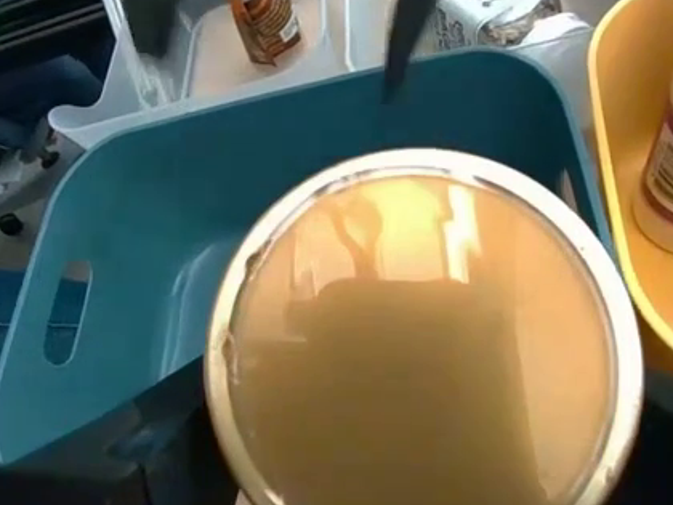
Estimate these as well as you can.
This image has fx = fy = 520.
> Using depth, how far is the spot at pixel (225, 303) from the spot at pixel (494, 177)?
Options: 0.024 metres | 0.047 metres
0.047 metres
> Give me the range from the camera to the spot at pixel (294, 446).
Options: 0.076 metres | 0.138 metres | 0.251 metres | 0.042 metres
0.076 metres
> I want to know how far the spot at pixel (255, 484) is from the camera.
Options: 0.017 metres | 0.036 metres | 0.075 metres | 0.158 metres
0.075 metres
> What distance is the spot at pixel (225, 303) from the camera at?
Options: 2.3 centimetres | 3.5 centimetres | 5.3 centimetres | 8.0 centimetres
8.0 centimetres
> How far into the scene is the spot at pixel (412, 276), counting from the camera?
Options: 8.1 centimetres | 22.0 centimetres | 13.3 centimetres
8.1 centimetres
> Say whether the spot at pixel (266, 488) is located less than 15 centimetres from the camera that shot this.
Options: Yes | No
Yes
